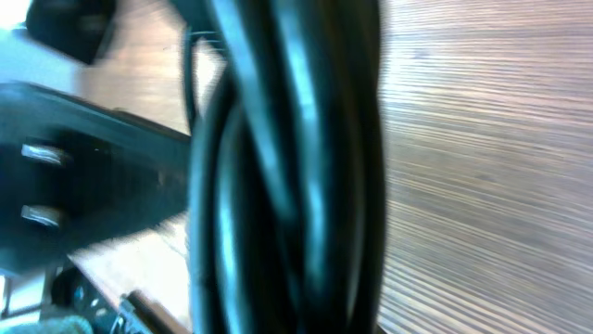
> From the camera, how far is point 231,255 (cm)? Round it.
6 cm
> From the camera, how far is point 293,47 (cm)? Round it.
6 cm
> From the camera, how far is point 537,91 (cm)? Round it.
19 cm
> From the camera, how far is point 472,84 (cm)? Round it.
22 cm
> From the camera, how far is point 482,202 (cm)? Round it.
21 cm
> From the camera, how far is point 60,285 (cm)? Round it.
181 cm
